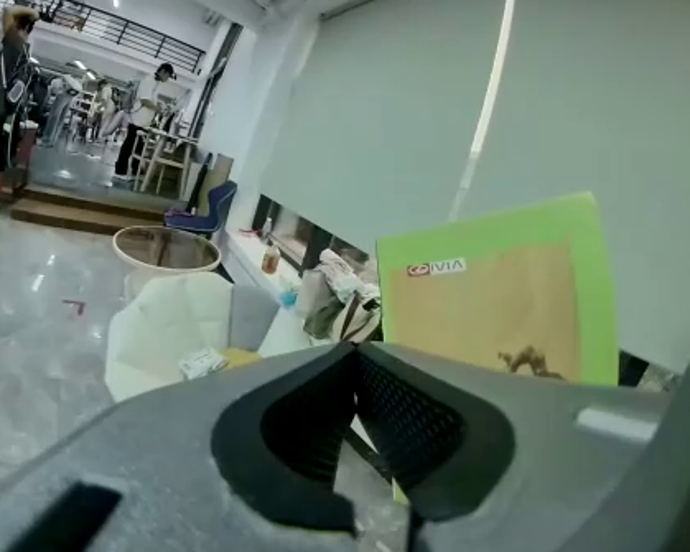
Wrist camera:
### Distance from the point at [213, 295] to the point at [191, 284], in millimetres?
114 mm

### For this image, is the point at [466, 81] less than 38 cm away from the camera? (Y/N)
N

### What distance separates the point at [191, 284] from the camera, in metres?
1.087 m

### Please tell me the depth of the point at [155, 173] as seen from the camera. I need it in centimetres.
252.5 cm

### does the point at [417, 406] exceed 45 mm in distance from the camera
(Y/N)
Y

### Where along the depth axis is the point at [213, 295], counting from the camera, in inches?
44.9 in

